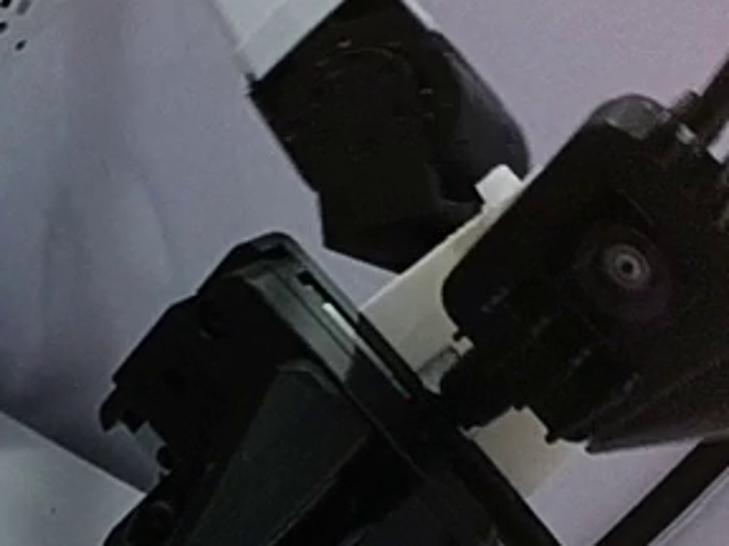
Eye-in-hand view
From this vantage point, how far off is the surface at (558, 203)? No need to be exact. 117 millimeters
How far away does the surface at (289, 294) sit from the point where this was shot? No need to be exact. 155 millimeters
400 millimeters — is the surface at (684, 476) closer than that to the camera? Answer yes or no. no
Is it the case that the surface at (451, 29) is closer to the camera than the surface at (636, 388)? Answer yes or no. no
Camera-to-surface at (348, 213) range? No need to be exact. 242 millimeters
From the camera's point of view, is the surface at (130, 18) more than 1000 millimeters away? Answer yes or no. no
